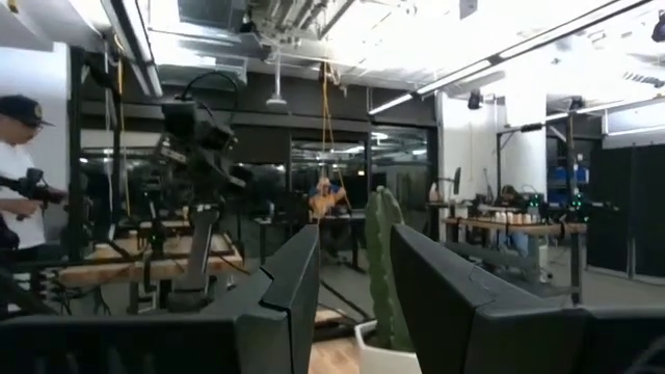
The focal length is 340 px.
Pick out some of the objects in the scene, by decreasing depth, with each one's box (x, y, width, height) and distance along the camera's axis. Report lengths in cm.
1. orange plush toy: [309, 177, 37, 43], 472.6 cm
2. black partition panel: [587, 149, 46, 123], 393.5 cm
3. black partition panel: [632, 145, 33, 131], 360.2 cm
4. wooden workbench: [442, 218, 145, 18], 292.1 cm
5. wooden workbench: [59, 235, 184, 52], 155.6 cm
6. green cactus: [365, 186, 48, 166], 49.9 cm

